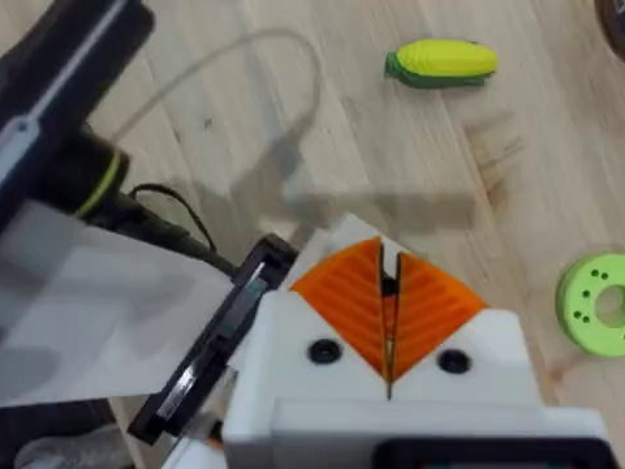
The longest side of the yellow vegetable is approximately 9.0cm.
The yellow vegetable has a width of 3.6cm.
